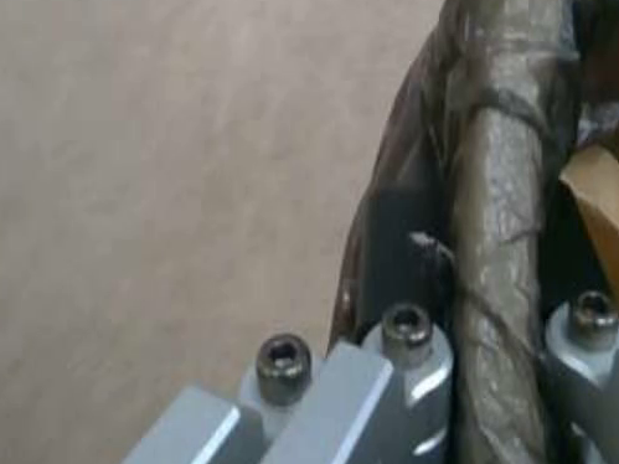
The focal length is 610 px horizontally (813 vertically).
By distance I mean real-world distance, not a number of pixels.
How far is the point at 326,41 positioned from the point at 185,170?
7.02 inches

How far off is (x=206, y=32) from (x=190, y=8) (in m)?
0.036

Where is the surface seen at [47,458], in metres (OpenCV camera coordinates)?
(-0.197, 0.128, 0.490)

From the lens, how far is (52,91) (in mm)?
629

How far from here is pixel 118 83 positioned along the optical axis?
62.8 cm

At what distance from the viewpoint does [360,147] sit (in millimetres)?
572

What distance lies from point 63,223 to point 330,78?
26.8 cm

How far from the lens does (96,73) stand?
63.4 cm

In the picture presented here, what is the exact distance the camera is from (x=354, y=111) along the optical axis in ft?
1.943

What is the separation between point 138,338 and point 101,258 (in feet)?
0.229

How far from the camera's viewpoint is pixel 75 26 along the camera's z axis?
663 mm

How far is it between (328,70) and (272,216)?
139mm

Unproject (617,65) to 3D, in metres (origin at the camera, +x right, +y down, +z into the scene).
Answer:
(0.087, -0.035, 0.160)

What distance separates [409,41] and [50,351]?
39.9cm

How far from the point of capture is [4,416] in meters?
0.505

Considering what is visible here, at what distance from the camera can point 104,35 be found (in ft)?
2.150

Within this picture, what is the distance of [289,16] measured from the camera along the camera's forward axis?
0.648 meters

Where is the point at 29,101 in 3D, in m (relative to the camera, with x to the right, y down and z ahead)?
(-0.277, -0.099, 0.627)
